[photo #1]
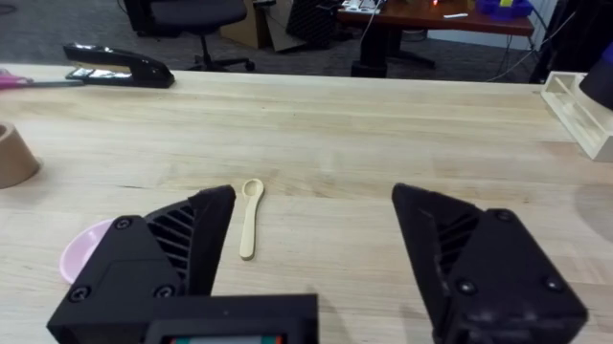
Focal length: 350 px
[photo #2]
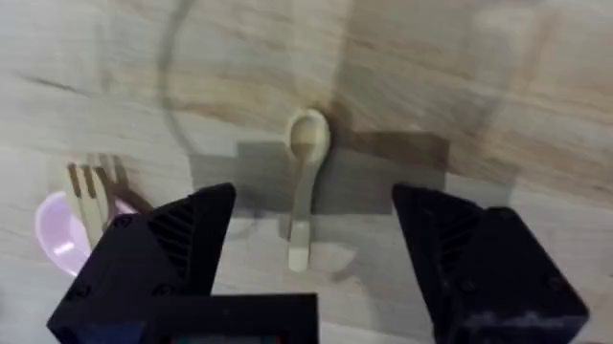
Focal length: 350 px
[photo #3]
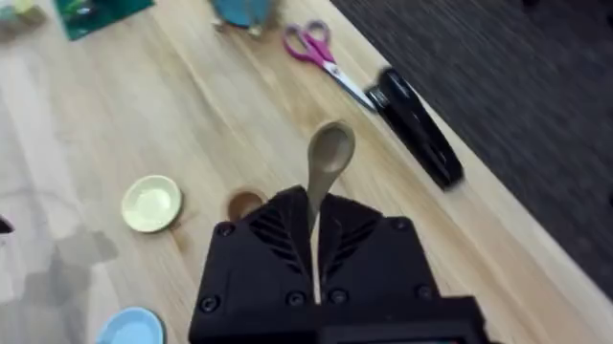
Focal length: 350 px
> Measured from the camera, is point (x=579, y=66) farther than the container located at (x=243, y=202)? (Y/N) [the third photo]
Y
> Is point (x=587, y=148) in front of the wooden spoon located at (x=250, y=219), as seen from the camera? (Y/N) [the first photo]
N
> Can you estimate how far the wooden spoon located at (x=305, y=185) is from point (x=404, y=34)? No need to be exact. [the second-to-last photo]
10 cm
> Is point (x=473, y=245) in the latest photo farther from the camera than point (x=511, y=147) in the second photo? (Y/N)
Y
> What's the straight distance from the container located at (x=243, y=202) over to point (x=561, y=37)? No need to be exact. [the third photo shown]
179 cm
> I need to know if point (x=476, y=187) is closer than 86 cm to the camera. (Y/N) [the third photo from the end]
Y
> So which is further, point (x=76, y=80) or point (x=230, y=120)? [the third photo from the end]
point (x=76, y=80)
